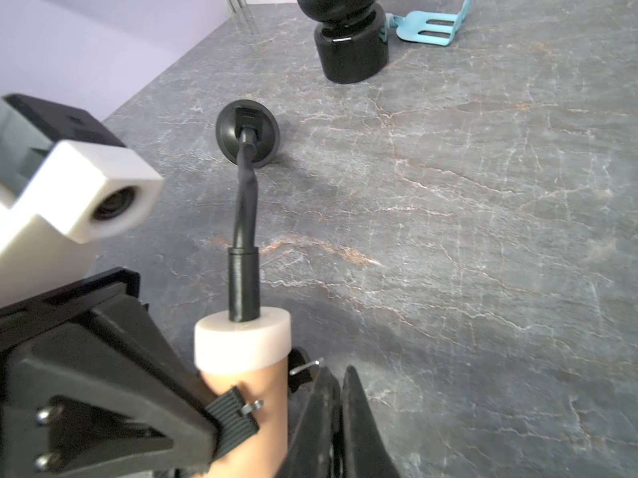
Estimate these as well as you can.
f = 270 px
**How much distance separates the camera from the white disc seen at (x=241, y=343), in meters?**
Approximately 0.127 m

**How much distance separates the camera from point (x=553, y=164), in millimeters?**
Approximately 205 mm

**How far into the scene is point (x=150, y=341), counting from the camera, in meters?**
Approximately 0.133 m

